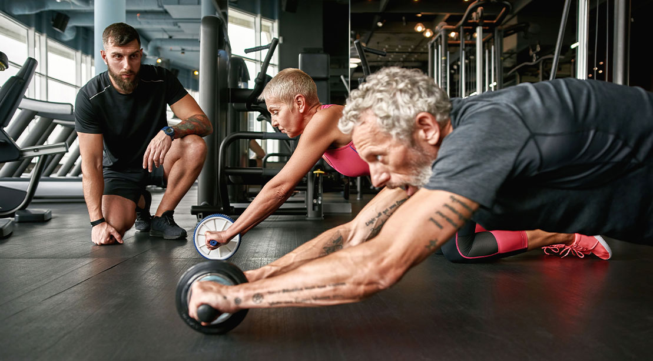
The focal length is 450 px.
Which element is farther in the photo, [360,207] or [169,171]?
[360,207]

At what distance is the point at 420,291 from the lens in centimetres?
129

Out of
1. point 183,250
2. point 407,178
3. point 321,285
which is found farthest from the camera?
point 183,250

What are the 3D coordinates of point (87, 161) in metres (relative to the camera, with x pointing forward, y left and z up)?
(2.16, 1.14, 0.09)

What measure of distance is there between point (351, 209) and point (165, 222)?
221cm

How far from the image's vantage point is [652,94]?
2.83ft

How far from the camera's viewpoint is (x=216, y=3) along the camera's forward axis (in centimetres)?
409

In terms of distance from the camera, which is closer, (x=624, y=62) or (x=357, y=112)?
(x=357, y=112)

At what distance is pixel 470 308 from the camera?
1.12 m

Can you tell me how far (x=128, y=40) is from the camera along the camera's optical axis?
212 cm

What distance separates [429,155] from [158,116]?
1.96 m

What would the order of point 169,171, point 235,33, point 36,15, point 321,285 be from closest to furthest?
point 321,285
point 169,171
point 235,33
point 36,15

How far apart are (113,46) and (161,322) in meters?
1.59

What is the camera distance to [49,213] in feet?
10.9

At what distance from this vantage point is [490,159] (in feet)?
2.27

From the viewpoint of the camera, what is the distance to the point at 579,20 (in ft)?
7.96

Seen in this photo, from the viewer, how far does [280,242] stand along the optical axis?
2268 mm

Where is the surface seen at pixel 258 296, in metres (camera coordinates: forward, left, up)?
(0.77, 0.12, -0.20)

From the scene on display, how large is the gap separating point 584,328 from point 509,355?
0.28m

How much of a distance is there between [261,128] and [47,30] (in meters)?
7.25

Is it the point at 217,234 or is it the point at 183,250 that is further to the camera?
the point at 183,250

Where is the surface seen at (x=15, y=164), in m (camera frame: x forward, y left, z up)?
(5.16, 3.56, 0.18)

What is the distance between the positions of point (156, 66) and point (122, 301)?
1663 millimetres
